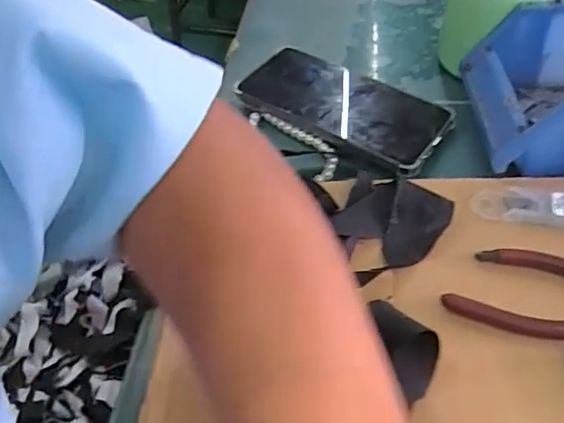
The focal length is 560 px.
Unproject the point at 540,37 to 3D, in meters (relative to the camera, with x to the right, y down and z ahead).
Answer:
(0.202, -0.135, 0.410)

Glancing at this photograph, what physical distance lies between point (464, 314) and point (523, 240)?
65mm

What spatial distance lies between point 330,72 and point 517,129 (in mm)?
165

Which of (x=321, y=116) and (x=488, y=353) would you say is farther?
(x=321, y=116)

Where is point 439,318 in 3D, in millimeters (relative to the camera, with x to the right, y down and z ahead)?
(88, 59, 307)

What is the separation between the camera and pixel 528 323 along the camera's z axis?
11.58 inches

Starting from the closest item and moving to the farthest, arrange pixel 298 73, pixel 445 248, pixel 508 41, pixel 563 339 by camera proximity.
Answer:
pixel 563 339 < pixel 445 248 < pixel 508 41 < pixel 298 73

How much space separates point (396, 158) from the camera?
38.9cm

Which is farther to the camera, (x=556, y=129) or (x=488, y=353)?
(x=556, y=129)

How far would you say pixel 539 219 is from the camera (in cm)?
33.5

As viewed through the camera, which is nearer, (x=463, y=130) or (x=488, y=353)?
(x=488, y=353)

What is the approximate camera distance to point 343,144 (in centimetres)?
40.6

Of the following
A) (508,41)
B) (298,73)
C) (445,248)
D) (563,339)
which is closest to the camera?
(563,339)

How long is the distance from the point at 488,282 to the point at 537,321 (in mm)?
36

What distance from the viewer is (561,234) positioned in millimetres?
329

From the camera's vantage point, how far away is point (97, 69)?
16.8cm

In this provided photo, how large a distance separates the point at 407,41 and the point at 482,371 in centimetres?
34.0

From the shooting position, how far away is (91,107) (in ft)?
0.605

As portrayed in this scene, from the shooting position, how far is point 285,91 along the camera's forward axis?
1.471 ft

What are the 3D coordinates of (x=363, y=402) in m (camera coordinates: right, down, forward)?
(0.022, 0.048, 0.145)

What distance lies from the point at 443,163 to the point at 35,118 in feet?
0.978

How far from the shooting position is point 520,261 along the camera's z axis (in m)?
0.320

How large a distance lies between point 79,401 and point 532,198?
38.35 inches
